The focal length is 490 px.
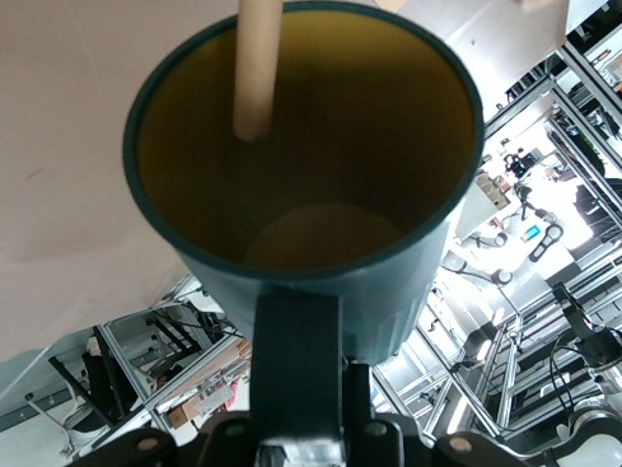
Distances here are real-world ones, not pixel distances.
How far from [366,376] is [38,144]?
1.498 feet

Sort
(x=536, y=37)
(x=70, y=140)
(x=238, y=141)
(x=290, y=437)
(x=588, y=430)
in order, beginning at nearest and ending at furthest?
1. (x=290, y=437)
2. (x=238, y=141)
3. (x=70, y=140)
4. (x=588, y=430)
5. (x=536, y=37)

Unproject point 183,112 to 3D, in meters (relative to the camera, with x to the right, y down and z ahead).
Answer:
(-0.033, -0.032, 0.131)

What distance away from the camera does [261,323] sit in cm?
9.9

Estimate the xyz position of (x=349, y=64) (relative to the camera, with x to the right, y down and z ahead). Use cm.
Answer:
(1.1, -4.7, 13.7)

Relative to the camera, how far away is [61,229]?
2.139 ft

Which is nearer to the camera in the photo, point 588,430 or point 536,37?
point 588,430

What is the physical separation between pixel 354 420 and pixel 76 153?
1.650ft

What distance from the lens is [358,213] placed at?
0.180m

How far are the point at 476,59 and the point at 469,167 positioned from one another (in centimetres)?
110.6

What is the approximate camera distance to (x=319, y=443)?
9.6 cm

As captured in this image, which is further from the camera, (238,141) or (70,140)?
(70,140)

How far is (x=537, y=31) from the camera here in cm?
119.9

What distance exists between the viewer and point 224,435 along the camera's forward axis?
118mm

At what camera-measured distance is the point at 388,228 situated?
0.173 metres

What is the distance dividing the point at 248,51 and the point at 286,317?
0.219 ft

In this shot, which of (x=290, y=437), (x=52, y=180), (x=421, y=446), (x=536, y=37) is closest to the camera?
(x=290, y=437)

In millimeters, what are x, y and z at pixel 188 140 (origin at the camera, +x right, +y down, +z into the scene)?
(-33, -25, 136)

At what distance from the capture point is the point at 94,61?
0.438 m

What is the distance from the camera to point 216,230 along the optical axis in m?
0.159

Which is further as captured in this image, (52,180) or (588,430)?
(588,430)

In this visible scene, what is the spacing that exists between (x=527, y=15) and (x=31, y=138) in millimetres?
1009

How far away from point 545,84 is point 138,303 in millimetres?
1835
